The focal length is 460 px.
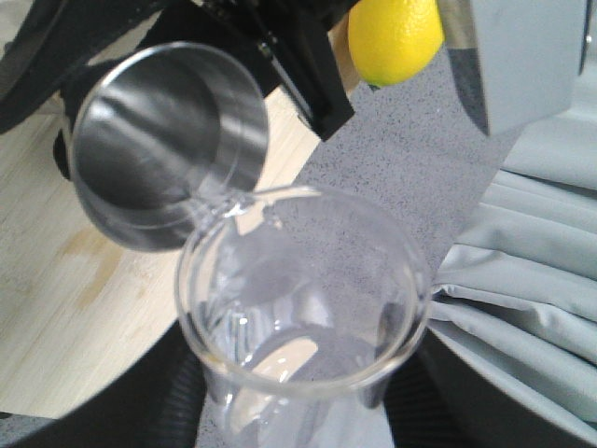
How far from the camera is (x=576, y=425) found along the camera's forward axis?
45.5 cm

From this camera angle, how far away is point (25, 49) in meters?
0.12

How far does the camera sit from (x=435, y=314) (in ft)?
1.90

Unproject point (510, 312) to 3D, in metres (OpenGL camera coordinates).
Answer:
(0.238, -0.111, -0.525)

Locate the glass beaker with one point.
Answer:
(303,289)

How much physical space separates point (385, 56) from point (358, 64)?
0.88 inches

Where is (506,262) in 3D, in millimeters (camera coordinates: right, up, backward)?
(253, -59, -568)

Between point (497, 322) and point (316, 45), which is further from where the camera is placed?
point (497, 322)

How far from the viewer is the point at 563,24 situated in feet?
0.27

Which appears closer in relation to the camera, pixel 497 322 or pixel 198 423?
pixel 198 423

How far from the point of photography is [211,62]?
0.10m

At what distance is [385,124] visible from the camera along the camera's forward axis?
422 millimetres

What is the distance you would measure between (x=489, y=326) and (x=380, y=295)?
44.4 centimetres

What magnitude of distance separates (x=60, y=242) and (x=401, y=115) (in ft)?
1.03

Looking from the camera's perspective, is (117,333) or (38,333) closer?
(38,333)

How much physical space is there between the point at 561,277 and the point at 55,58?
21.66 inches

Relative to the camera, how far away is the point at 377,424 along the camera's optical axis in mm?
77

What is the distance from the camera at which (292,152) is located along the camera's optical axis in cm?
33.1
